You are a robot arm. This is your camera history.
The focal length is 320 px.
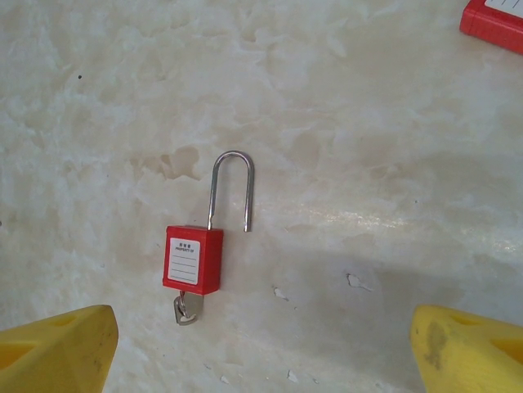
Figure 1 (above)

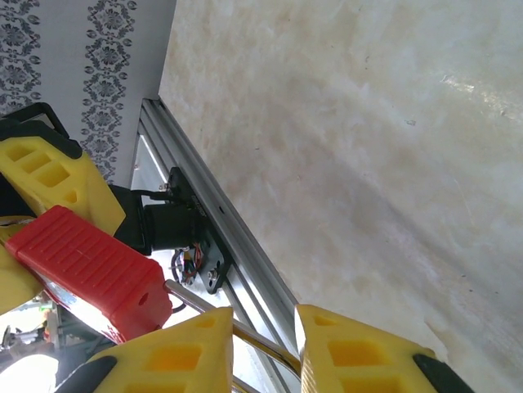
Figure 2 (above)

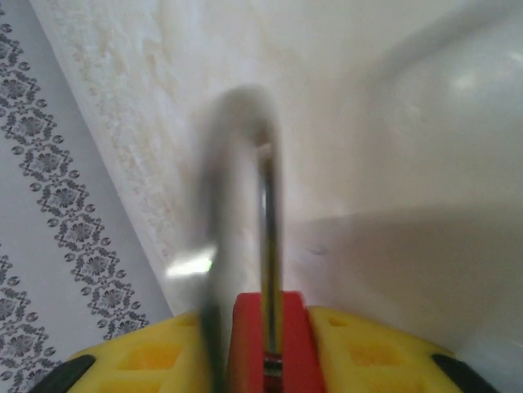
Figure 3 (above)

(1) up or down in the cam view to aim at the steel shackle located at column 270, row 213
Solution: up
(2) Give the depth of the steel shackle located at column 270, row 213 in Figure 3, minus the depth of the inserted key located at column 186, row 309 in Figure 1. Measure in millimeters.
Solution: -147 mm
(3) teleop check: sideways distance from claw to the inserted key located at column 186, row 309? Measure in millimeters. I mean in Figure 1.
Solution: left 59 mm
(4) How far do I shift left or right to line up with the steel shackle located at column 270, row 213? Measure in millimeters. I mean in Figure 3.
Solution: right 2 mm
